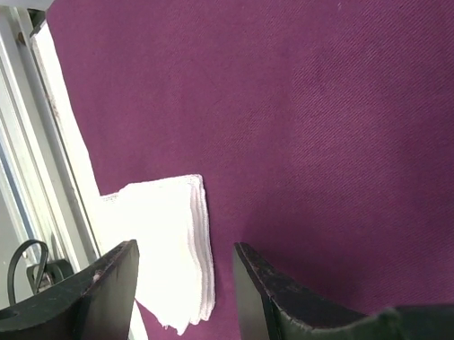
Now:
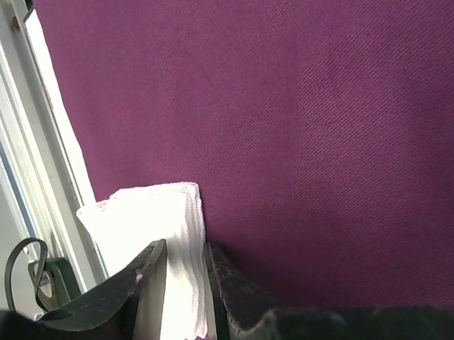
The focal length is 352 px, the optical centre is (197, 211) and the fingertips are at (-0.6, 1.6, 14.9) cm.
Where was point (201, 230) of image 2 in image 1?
[205, 217]
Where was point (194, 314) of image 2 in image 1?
[199, 296]
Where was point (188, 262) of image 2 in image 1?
[193, 247]
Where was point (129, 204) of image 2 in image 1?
[138, 196]
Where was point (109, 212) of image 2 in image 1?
[118, 204]
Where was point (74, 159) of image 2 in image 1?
[79, 162]
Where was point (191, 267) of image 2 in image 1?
[195, 252]
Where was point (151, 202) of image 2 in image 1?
[157, 194]
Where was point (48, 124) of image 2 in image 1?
[51, 132]
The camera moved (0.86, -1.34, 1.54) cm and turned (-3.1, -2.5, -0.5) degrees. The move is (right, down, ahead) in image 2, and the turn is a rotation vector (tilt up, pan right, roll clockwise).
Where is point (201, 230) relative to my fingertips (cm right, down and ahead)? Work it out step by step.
In image 1: (205, 217)
Lens distortion: small
With the camera's turn undone = (205, 217) rotated by (3.1, 2.5, 0.5) degrees = (220, 198)
Parallax in y = 198 − 230 = -32 px
Pixels from centre = 198 − 211 = -13 px
Depth = (focal length × move down − pixels from centre × move ahead) / parallax = (352 × (-1.34) − (-13) × 1.54) / (-32) = (-471.68 − (-20.02)) / (-32) = -451.66 / (-32) = 14.1 cm
Right of the camera = (x − centre x) × depth / focal length = (201 − 197) × 14.1 / 352 = 0.2 cm
Down from the camera = (y − centre y) × depth / focal length = (230 − 211) × 14.1 / 352 = 0.8 cm
Offset = (right, down, depth) − fingertips = (0.2, 0.8, 14.1) − (-0.6, 1.6, 14.9) = (0.8, -0.8, -0.8) cm
Between the fingers? maybe
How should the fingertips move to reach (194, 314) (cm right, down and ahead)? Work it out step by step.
In image 1: (199, 296)
Lens distortion: small
With the camera's turn undone = (199, 296) rotated by (3.1, 2.5, 0.5) degrees = (214, 276)
Parallax in y = 276 − 314 = -38 px
Pixels from centre = 276 − 211 = 65 px
Depth = (focal length × move down − pixels from centre × move ahead) / parallax = (352 × (-1.34) − 65 × 1.54) / (-38) = (-471.68 − 100.1) / (-38) = -571.78 / (-38) = 15.0 cm
Right of the camera = (x − centre x) × depth / focal length = (194 − 197) × 15.0 / 352 = -0.1 cm
Down from the camera = (y − centre y) × depth / focal length = (314 − 211) × 15.0 / 352 = 4.4 cm
Offset = (right, down, depth) − fingertips = (-0.1, 4.4, 15.0) − (-0.6, 1.6, 14.9) = (0.5, 2.8, 0.1) cm
Between the fingers? no
